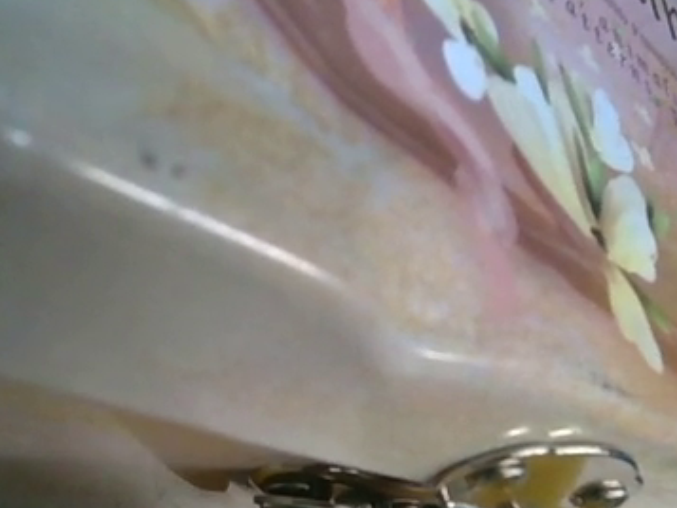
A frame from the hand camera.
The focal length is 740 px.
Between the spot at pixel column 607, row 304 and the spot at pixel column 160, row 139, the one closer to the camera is the spot at pixel column 160, row 139.
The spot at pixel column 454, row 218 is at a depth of 46 mm.
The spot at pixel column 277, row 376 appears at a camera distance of 44 mm.
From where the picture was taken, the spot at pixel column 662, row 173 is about 80 mm away.
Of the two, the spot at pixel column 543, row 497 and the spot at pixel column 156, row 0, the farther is the spot at pixel column 543, row 497.
